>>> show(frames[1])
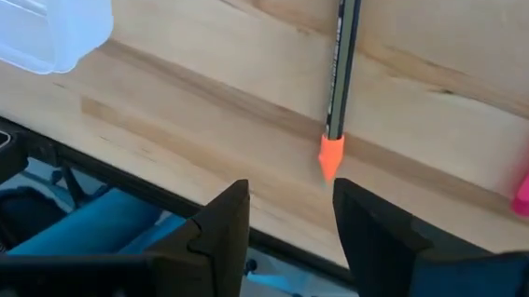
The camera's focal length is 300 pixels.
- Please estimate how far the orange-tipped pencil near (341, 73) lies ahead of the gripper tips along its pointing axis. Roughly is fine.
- 35 mm
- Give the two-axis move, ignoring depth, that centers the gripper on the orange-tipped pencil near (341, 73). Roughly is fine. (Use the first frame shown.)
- 21 mm to the right, 37 mm up
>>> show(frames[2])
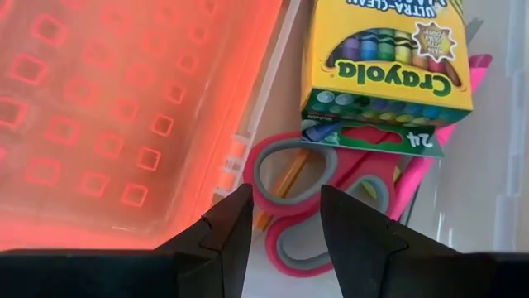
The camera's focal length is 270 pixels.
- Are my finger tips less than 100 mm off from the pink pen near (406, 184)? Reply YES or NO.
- YES
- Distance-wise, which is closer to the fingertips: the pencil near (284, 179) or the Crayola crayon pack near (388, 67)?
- the pencil
